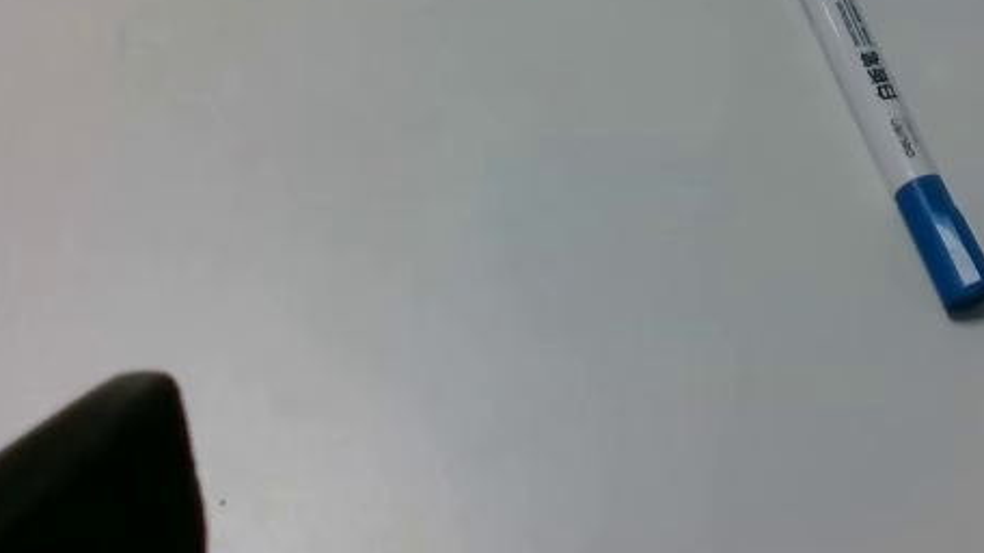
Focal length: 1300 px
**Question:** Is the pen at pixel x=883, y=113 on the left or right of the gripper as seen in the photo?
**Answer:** For the pen at pixel x=883, y=113, it's right.

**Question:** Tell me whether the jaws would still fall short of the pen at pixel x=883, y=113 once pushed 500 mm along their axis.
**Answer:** No

